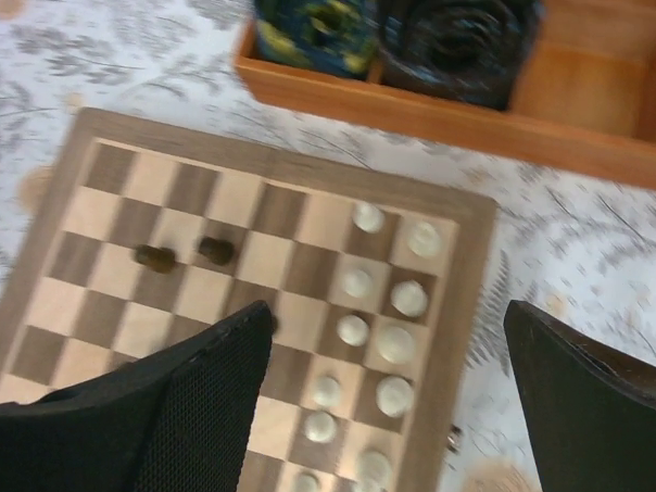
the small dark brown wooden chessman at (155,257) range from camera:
274 mm.
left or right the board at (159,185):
Left.
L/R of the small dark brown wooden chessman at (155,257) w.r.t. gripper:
Left.
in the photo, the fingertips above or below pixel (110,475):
Above.
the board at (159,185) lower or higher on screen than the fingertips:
Higher.
